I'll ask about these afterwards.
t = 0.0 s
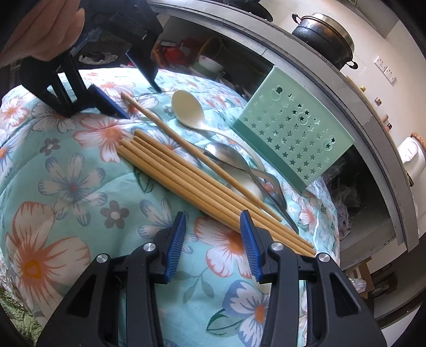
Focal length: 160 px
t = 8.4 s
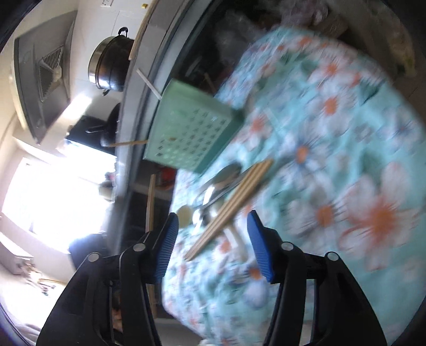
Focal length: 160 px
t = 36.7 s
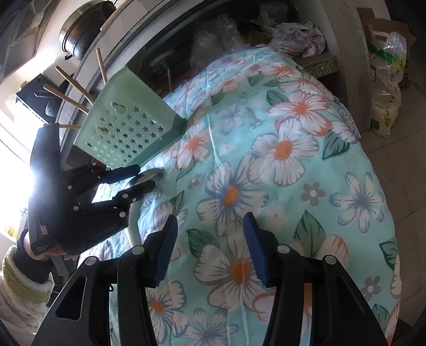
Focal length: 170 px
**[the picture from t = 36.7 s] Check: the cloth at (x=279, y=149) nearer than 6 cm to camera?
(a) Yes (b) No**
b

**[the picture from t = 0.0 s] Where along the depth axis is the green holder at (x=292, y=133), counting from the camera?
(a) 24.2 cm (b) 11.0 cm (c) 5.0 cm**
a

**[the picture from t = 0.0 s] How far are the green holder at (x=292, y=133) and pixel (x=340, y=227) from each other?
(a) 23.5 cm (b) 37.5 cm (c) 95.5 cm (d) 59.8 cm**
d

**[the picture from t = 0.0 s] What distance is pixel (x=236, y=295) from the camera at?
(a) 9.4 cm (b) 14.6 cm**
a

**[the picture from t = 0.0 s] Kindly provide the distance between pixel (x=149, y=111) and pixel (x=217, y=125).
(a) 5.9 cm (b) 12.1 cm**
b

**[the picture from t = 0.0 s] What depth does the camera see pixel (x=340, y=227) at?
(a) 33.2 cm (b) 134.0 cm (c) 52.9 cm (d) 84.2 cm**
c

